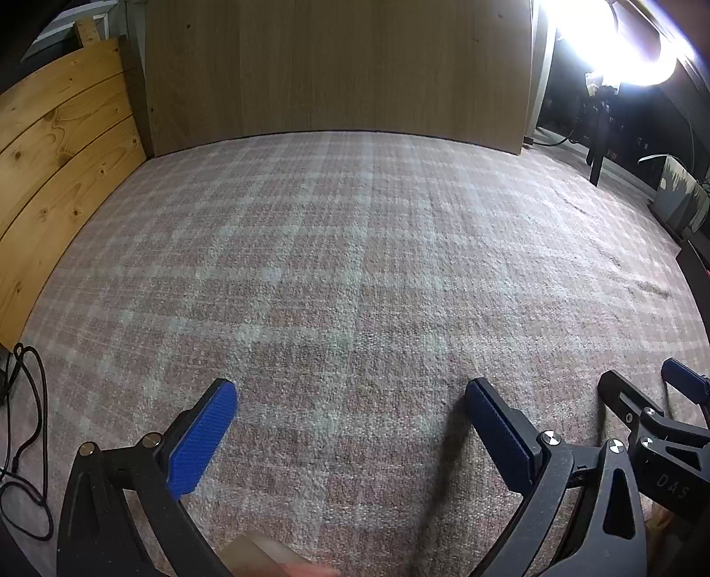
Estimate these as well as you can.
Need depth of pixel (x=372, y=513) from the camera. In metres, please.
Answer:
0.092 m
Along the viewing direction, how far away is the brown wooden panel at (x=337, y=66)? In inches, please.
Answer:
11.2 in
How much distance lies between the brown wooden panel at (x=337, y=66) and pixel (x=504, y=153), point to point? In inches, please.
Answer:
11.5 in
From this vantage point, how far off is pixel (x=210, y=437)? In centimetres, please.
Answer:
8.6 cm
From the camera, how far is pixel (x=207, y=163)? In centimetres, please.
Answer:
31.1 cm
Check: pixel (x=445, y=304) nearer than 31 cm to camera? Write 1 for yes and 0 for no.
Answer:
1
